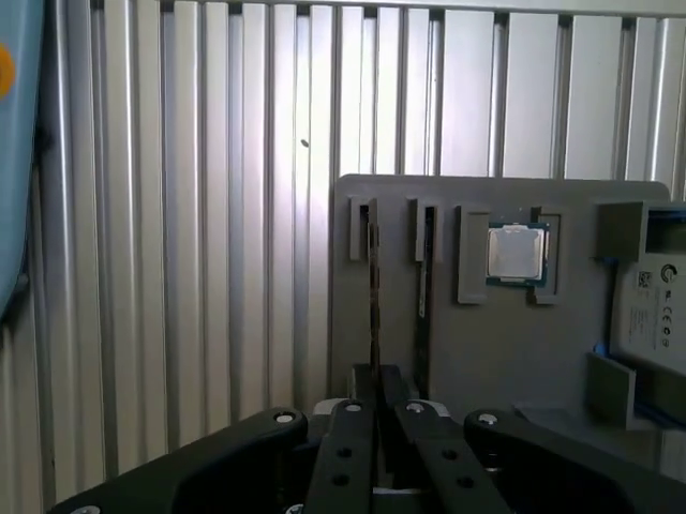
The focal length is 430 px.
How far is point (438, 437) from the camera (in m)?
0.10
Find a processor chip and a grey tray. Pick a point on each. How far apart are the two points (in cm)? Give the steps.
Processor chip: pixel (517, 254), depth: about 24.8 cm
Grey tray: pixel (472, 365), depth: about 26.2 cm
Offset across the image: about 7.2 cm
Depth offset = 26.2 - 24.8 = 1.4 cm
Distance = sqrt(offset across the image^2 + depth offset^2) = sqrt(7.2^2 + 1.4^2) = 7.3 cm
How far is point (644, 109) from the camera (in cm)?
26.0
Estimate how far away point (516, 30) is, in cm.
25.3
